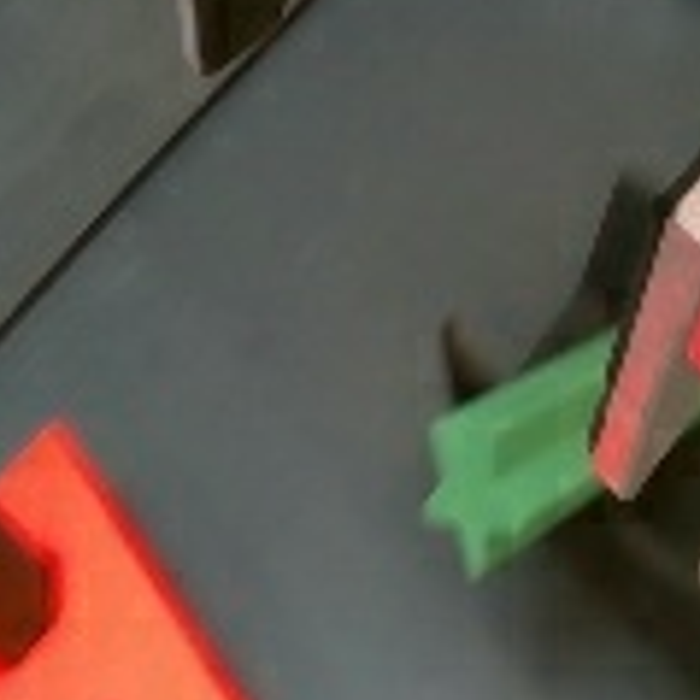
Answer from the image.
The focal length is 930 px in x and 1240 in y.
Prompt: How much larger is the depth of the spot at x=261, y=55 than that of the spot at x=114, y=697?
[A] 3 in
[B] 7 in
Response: [B] 7 in

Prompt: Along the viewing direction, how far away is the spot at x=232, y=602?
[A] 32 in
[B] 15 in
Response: [B] 15 in

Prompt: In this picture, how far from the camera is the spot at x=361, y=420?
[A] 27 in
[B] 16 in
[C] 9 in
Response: [B] 16 in

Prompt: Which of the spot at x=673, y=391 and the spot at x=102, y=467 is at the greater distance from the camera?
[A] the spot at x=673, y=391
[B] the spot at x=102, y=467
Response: [B] the spot at x=102, y=467

